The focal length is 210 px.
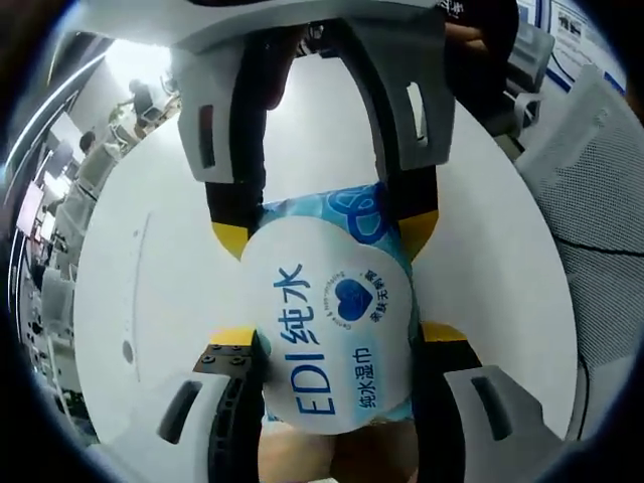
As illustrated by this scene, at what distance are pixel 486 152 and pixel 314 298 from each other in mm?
269

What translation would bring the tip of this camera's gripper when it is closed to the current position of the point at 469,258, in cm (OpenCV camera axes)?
(12.5, -2.9, 3.6)

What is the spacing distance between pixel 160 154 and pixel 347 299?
56.0 centimetres

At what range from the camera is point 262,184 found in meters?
0.10

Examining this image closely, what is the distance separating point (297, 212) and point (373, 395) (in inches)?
3.62

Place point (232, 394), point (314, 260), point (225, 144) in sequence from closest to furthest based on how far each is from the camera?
point (232, 394), point (225, 144), point (314, 260)

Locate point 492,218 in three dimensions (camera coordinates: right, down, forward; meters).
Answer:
(0.162, -0.015, 0.170)

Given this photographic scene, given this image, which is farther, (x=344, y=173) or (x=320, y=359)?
(x=344, y=173)

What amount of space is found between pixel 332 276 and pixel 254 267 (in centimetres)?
3.9

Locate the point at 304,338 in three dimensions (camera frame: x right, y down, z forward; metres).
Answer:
(-0.012, 0.045, 0.083)

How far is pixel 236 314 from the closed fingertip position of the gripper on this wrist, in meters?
0.10

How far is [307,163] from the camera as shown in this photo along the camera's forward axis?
24.0 centimetres

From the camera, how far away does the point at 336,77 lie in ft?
1.10

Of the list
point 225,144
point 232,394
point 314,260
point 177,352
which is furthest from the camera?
point 177,352

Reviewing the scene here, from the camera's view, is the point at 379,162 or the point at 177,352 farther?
the point at 177,352

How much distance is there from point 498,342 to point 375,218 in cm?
16.1

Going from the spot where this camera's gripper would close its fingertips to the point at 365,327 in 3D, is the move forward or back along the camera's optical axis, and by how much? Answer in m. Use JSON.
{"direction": "back", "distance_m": 0.043}

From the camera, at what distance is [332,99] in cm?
29.9

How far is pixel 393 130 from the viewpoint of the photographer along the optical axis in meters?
0.07

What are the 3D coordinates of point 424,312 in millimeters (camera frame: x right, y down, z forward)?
(74, 63, 150)

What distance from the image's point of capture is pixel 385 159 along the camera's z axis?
78mm

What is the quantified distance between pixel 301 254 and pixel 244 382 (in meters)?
0.06

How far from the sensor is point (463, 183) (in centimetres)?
19.2

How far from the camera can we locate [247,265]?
0.10 meters

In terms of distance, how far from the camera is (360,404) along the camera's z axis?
0.07 metres

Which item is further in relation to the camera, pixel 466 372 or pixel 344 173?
pixel 344 173

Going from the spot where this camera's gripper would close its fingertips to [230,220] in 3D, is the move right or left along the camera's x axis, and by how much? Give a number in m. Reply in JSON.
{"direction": "left", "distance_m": 0.045}
